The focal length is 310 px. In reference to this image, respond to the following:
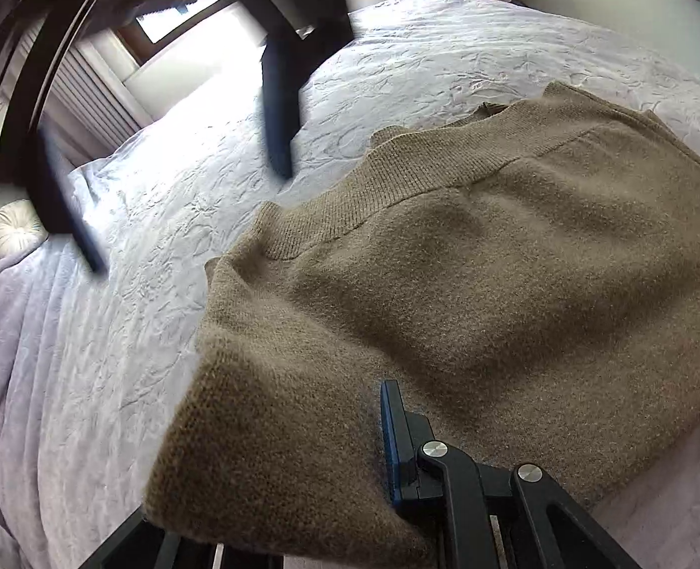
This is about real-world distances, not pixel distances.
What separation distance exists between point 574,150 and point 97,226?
39.07 inches

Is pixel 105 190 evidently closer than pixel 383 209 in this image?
No

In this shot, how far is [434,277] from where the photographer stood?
180mm

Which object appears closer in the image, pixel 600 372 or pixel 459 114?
pixel 600 372

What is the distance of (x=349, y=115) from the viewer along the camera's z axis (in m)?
0.382

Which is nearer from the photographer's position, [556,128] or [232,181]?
[556,128]

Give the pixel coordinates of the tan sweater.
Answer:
(507, 279)

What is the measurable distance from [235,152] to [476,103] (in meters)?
0.369

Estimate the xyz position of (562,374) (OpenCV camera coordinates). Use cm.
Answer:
(11.8, 4.8, 13.7)

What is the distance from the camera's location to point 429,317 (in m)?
0.168

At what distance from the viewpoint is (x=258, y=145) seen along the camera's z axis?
43.3 centimetres

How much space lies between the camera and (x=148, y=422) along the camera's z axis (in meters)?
0.251

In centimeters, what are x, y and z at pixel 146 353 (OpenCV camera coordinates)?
(-24.1, 7.5, 30.1)

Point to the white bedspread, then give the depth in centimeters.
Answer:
(122, 279), 41.5 centimeters

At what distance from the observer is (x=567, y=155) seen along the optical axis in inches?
7.58

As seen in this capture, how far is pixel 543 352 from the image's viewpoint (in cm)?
14.3

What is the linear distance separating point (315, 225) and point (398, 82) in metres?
0.331

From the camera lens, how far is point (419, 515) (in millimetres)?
64

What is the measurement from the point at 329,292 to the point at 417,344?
2.55 inches
